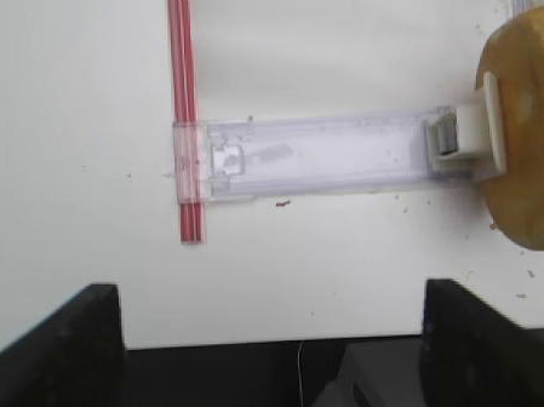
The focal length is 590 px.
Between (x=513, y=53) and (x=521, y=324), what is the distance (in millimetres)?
129

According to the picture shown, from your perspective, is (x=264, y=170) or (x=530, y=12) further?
(x=264, y=170)

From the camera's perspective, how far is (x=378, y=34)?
0.943ft

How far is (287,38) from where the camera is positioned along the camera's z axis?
28.8 cm

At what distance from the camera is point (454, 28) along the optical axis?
287 millimetres

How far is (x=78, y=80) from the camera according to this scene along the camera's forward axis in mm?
288

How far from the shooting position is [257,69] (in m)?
0.287

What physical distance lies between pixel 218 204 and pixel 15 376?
20.4 cm

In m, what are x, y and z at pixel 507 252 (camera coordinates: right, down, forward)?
(0.111, 0.023, 0.282)

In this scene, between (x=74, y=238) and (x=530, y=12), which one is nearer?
(x=530, y=12)

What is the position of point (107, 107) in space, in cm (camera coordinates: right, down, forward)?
(-8.0, -4.7, 28.7)

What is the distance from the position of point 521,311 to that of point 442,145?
0.088m

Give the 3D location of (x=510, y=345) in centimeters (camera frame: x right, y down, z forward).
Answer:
(3.5, 2.1, 9.0)

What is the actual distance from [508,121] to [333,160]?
8.2 cm

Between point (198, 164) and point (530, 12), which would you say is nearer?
point (530, 12)

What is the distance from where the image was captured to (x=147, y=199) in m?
0.285

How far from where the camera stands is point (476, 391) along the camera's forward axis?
3.81 inches

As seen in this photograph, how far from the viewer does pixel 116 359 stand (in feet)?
0.396

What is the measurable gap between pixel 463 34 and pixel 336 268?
129 millimetres

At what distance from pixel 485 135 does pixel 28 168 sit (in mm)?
208

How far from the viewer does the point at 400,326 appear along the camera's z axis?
0.921 feet
